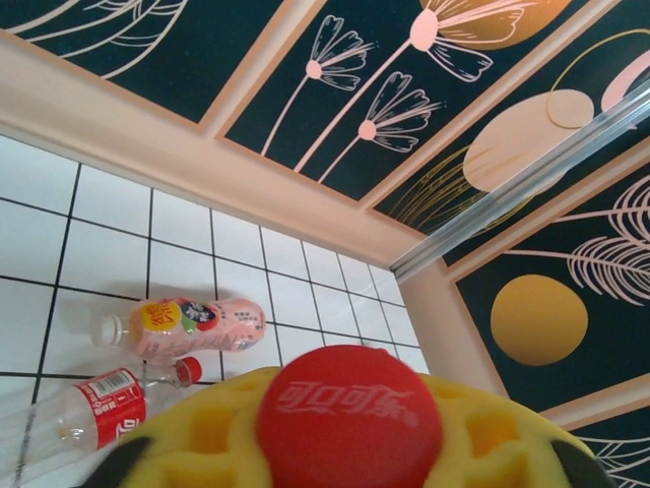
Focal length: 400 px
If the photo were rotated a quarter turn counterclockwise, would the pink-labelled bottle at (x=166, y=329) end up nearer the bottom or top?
bottom

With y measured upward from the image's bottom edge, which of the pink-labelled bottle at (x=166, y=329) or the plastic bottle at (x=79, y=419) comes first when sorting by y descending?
the pink-labelled bottle

